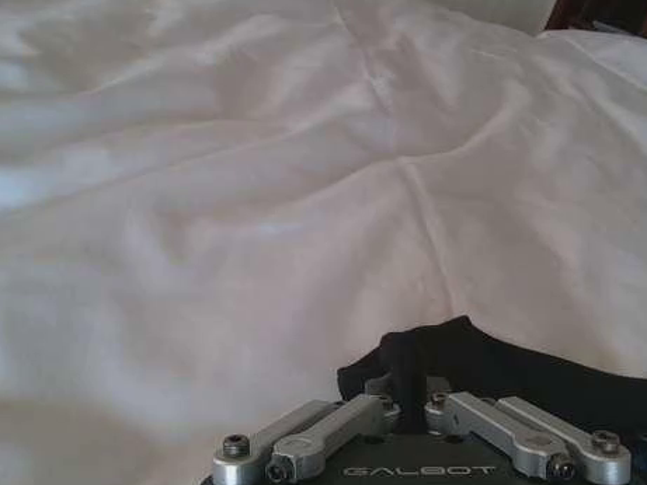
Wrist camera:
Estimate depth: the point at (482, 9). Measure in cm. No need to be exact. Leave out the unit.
317
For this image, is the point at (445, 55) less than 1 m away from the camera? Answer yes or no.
yes
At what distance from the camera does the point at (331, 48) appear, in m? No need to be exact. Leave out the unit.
0.60
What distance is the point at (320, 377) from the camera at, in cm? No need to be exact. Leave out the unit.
23
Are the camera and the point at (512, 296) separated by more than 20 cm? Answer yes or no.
yes
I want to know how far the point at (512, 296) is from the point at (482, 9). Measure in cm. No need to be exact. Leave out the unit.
329
